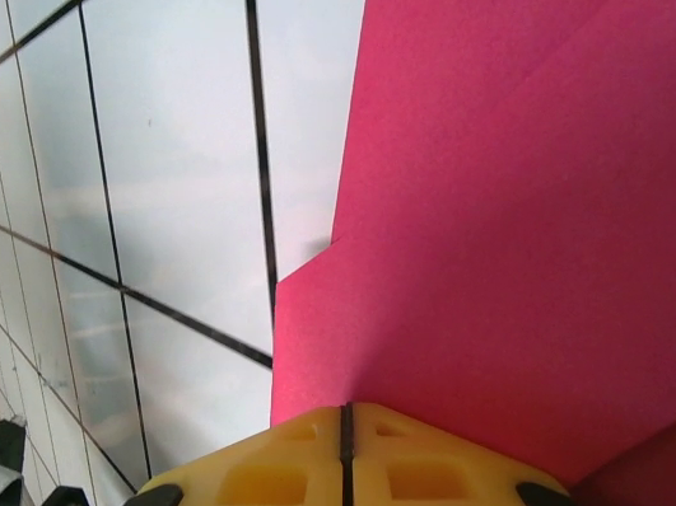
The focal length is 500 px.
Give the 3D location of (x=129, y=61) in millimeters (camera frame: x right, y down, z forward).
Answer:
(-61, -56, 144)

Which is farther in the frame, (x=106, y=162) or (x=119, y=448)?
(x=119, y=448)

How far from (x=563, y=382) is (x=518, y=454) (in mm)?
14

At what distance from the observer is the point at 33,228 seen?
27.7cm

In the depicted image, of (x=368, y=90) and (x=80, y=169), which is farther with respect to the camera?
(x=80, y=169)

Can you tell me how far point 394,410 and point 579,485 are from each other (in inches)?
1.21

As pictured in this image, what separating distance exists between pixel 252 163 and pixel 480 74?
0.191 ft

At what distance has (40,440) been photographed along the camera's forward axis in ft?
1.347

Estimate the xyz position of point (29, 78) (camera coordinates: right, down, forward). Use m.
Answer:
(-0.141, -0.080, 0.227)

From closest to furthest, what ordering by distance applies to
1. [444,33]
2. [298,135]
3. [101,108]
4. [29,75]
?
[444,33] → [298,135] → [101,108] → [29,75]

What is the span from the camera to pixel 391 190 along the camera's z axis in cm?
7.6

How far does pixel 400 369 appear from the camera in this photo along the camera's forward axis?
0.266 ft

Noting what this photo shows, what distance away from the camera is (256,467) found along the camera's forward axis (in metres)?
0.070

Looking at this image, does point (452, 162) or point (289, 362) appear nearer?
point (452, 162)

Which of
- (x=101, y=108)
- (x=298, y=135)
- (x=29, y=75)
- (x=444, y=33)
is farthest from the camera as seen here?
(x=29, y=75)

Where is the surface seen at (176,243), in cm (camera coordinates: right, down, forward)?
(-4.6, -0.3, 14.4)

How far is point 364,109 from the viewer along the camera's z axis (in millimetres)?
78

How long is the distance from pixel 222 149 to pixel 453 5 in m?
0.067

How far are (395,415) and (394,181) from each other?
3.8 centimetres

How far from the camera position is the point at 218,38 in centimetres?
10.9

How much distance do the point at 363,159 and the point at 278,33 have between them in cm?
3.4

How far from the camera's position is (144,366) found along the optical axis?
18.4 centimetres

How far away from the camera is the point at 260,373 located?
0.403 feet
